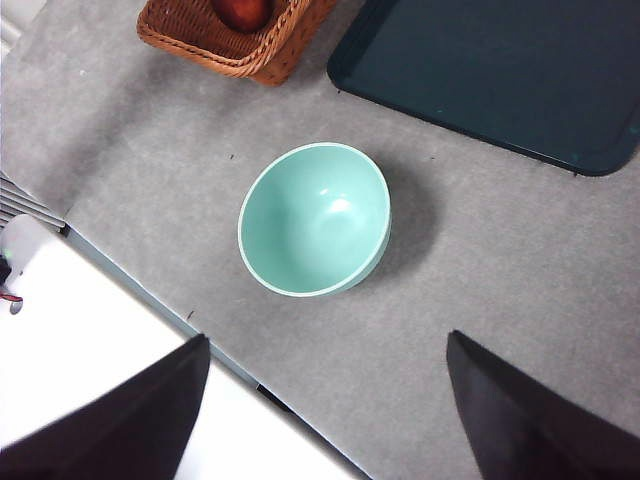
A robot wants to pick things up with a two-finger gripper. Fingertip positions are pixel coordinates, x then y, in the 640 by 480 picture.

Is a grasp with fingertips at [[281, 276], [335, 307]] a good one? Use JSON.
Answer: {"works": false, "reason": "too_narrow"}

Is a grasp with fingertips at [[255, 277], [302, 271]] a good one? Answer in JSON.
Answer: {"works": false, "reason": "slips"}

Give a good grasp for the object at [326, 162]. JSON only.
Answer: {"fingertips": [[260, 293], [296, 255]]}

